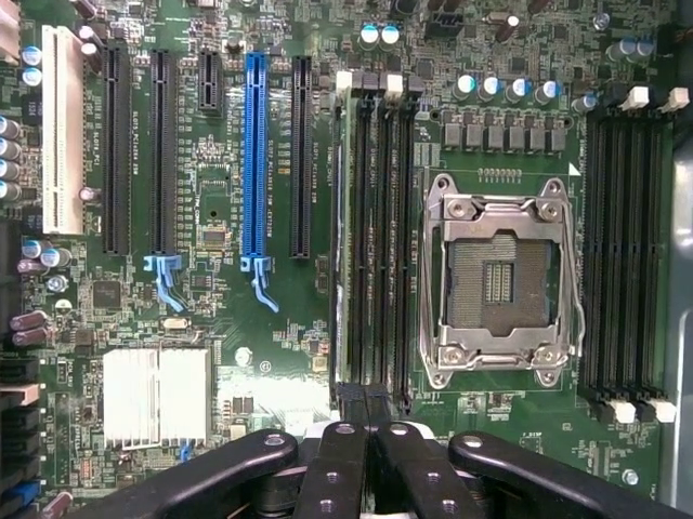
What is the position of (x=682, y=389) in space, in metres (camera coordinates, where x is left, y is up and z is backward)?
(-0.168, -0.062, -0.210)

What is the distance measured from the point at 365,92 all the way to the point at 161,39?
3.80 inches

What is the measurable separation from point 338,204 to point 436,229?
51 mm

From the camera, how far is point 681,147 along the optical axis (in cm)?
21.2

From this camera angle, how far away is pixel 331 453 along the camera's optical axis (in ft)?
0.312

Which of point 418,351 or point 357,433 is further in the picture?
point 418,351

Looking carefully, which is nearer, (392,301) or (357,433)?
(357,433)

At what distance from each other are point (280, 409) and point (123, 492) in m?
0.127

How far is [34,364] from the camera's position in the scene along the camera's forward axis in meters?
0.189

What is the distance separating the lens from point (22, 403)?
18.4 cm

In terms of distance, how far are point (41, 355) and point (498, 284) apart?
21.5 cm

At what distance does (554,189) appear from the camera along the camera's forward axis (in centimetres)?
21.1

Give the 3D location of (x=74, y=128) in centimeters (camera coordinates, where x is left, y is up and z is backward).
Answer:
(11.8, 5.9, -18.3)

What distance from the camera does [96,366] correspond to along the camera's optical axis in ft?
0.637

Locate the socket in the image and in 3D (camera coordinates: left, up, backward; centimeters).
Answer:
(498,281), at (-7.4, -0.8, -20.6)

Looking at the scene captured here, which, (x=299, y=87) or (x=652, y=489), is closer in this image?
(x=299, y=87)

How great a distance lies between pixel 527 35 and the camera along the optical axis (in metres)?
0.206

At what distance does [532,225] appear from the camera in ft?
0.662
